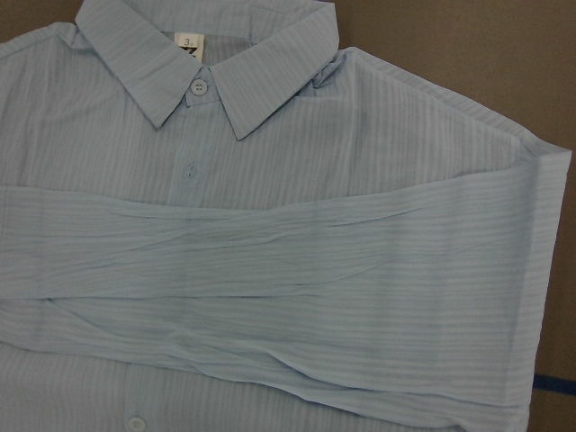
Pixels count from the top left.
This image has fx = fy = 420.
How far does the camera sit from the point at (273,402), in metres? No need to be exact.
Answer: 0.28 m
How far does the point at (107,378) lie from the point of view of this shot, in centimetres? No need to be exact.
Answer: 30 cm
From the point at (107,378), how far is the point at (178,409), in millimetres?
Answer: 58 mm
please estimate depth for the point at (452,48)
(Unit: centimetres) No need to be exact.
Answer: 32 cm
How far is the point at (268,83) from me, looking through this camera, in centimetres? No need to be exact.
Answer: 32 cm
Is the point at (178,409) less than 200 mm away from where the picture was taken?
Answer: No
